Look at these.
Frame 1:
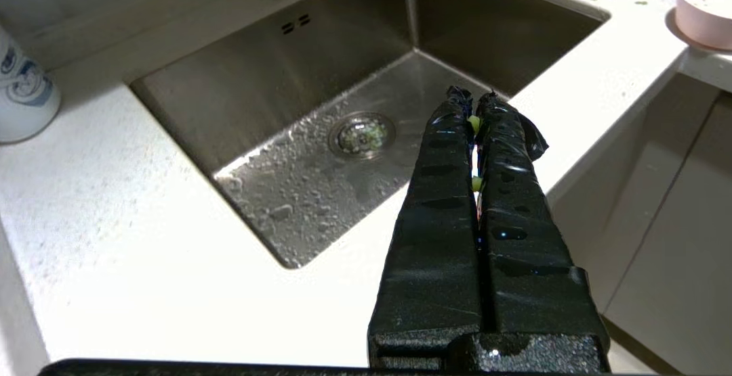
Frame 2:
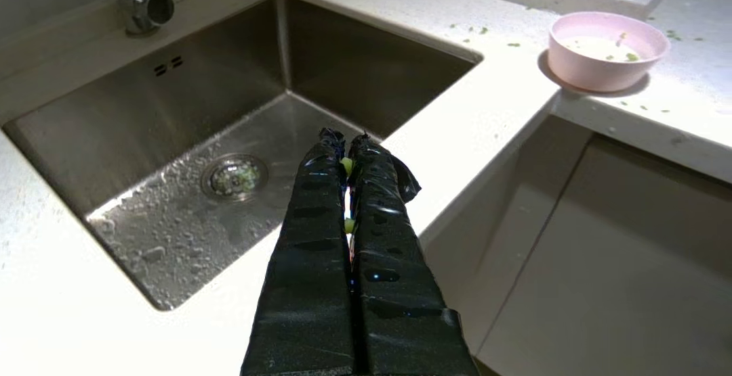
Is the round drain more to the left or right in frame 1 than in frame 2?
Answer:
right
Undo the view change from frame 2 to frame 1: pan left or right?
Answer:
right
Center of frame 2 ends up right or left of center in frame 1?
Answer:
right
